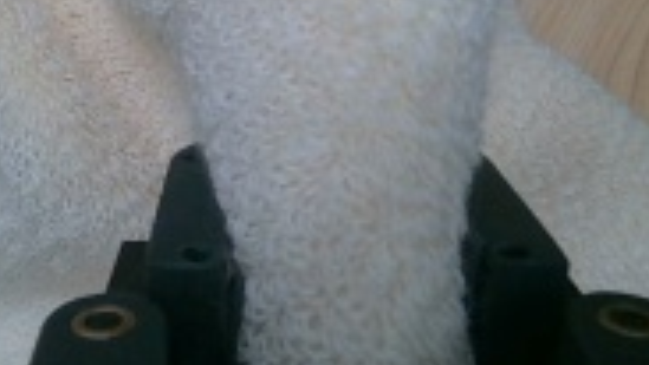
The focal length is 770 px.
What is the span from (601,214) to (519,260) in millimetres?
53

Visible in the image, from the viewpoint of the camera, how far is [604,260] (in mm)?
120

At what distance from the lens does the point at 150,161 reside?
0.112m

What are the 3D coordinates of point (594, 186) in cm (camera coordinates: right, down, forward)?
(4.2, 0.0, 12.8)

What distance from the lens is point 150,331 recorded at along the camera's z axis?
0.231 ft

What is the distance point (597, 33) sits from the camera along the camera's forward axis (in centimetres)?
24.5

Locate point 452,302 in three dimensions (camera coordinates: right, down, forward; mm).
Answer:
(13, 12, 81)

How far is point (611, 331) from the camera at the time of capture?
74 mm

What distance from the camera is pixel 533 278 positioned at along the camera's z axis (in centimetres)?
7.8

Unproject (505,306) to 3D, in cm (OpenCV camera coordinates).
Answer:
(1.7, 1.2, 7.8)

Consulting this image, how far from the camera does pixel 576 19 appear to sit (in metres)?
0.246

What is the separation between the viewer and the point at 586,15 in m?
0.246

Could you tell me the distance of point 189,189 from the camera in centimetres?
9.0
